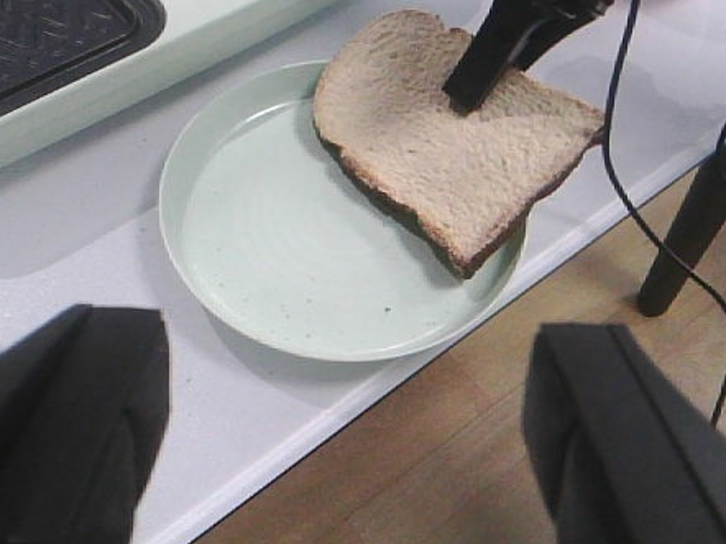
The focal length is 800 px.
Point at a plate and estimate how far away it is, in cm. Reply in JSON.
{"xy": [281, 247], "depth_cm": 39.9}
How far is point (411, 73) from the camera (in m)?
0.433
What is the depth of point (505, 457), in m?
1.151
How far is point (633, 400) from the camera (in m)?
0.093
